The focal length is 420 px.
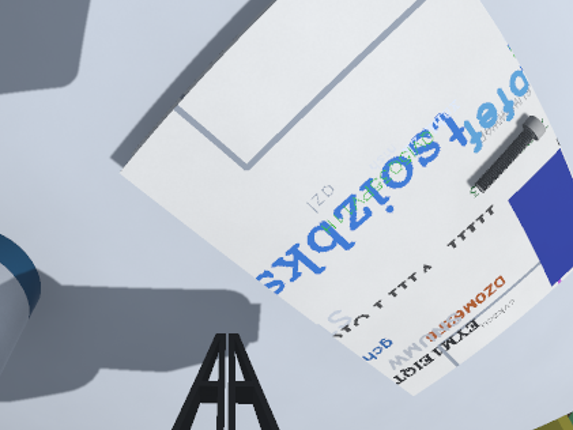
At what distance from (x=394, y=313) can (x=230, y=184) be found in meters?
0.085

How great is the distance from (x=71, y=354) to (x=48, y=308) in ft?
0.100

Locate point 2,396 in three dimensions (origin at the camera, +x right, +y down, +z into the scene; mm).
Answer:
(-165, 109, 187)

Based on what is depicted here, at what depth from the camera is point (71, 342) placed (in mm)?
171

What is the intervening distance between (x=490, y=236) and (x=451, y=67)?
0.068 meters

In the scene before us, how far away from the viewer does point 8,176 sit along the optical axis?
0.131 metres

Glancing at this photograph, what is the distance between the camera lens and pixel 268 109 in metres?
0.116

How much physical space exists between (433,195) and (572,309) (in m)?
0.157

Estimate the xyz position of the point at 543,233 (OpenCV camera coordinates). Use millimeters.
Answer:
(109, 7, 152)

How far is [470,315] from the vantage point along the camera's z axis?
16.7cm

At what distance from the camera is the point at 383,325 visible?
6.39 inches

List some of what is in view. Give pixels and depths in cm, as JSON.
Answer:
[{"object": "book", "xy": [374, 157], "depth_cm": 12.7}, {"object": "bolt", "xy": [511, 153], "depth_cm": 12.7}]

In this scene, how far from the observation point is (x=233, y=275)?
0.537 feet

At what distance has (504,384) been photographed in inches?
9.13

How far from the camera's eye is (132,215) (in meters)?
0.146
